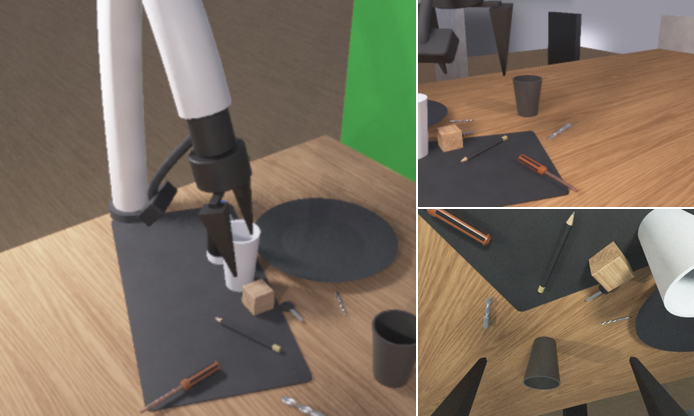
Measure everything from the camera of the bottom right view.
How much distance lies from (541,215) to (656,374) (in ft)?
1.759

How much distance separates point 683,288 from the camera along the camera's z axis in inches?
6.55

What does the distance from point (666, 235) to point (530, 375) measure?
28.4cm

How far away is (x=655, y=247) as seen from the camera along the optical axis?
0.155m

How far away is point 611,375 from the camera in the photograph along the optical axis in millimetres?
527

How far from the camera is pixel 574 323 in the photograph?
13.39 inches

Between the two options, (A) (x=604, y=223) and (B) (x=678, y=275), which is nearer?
(B) (x=678, y=275)

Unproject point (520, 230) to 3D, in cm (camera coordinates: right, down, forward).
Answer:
(-4.2, -9.7, 20.6)

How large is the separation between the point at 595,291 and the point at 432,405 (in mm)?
1049

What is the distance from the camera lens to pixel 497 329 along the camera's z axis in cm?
36.4

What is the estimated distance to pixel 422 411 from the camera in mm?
974

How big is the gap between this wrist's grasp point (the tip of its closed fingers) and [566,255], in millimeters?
150

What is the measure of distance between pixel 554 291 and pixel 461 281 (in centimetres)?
14.6

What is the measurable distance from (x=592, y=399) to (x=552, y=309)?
0.576 meters

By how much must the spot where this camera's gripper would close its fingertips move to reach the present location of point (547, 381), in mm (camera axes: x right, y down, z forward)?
(-19, 115, 243)

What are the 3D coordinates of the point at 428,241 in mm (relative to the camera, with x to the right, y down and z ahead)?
(-164, -91, 222)

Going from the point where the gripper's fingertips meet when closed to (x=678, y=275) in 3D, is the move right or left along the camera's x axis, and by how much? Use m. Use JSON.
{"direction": "right", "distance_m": 0.084}

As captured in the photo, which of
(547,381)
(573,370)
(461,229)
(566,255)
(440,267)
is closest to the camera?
(461,229)

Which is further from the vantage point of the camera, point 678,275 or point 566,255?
point 566,255

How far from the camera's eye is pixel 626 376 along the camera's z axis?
1.751 feet

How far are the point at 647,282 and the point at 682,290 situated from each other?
0.100 metres

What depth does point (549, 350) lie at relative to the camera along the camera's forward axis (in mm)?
354

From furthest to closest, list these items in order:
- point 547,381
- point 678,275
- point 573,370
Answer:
point 573,370, point 547,381, point 678,275

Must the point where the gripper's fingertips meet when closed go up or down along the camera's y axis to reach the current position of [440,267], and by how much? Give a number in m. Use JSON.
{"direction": "up", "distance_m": 0.099}

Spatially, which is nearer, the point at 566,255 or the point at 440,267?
the point at 566,255

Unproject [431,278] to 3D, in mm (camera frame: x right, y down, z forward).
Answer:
(-193, -53, 266)

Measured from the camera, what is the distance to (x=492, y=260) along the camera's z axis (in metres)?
0.238
